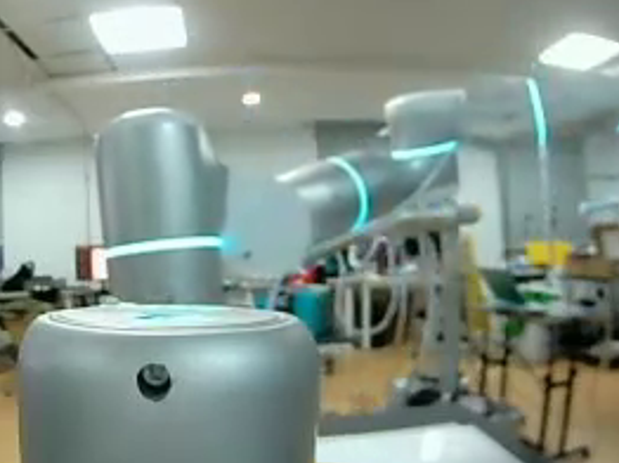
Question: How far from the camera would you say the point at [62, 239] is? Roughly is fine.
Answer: That's 185 inches.

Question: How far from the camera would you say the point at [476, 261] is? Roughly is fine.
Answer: That's 186 inches.

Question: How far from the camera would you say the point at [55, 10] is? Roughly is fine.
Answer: That's 102 inches.

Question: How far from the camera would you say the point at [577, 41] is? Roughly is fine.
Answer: That's 143 inches.

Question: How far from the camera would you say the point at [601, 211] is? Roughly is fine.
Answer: That's 170 inches.

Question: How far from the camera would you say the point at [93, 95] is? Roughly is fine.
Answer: That's 157 inches.

